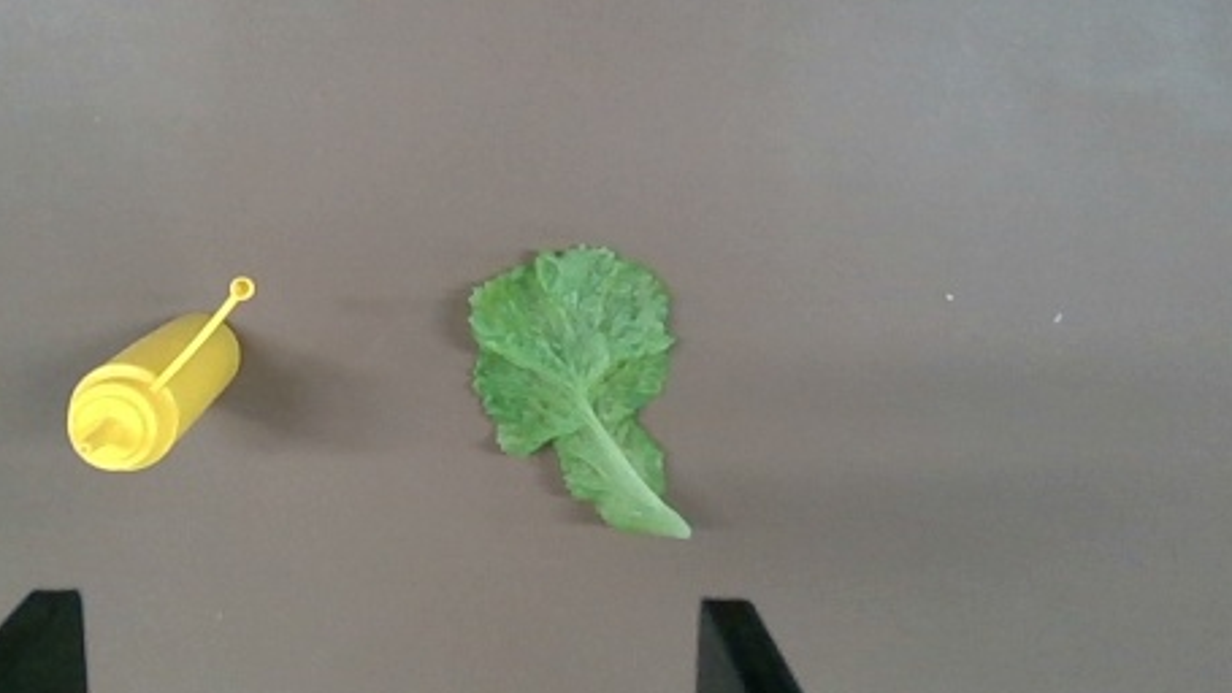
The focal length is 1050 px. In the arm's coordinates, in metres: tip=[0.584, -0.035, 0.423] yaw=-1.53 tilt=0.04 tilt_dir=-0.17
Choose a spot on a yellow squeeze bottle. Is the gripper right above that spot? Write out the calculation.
Yellow squeeze bottle: pixel (155, 393)
Where the gripper would land: (438, 287)
Error right in the image ≈ -0.118 m
Error up in the image ≈ -0.026 m
Image right, in the arm's axes = (cos(yaw), sin(yaw)) = (cos(-1.53), sin(-1.53)) = (0.041, -0.999)
Image up, in the arm's axes = (-sin(yaw), cos(yaw)) = (0.999, 0.041)
Move = error right * image right + error up * image up = -0.118 * (0.041, -0.999) + (-0.026) * (0.999, 0.041) = (-0.031, 0.117) m
New position = tip + move = (0.584, -0.035) + (-0.031, 0.117) = (0.553, 0.082) m
Length of the move = sqrt((-0.031)^2 + 0.117^2) = 0.121 m
Lined up (within 0.02 m)? 0.121 >= 0.02, so no
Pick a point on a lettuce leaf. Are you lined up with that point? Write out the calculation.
Lettuce leaf: pixel (578, 372)
Where the gripper would land: (438, 287)
Error right in the image ≈ 0.075 m
Error up in the image ≈ -0.045 m
Image right, in the arm's axes = (cos(yaw), sin(yaw)) = (cos(-1.53), sin(-1.53)) = (0.041, -0.999)
Image up, in the arm's axes = (-sin(yaw), cos(yaw)) = (0.999, 0.041)
Move = error right * image right + error up * image up = 0.075 * (0.041, -0.999) + (-0.045) * (0.999, 0.041) = (-0.042, -0.077) m
New position = tip + move = (0.584, -0.035) + (-0.042, -0.077) = (0.542, -0.112) m
Length of the move = sqrt((-0.042)^2 + (-0.077)^2) = 0.088 m
Lined up (within 0.02 m)? 0.088 >= 0.02, so no
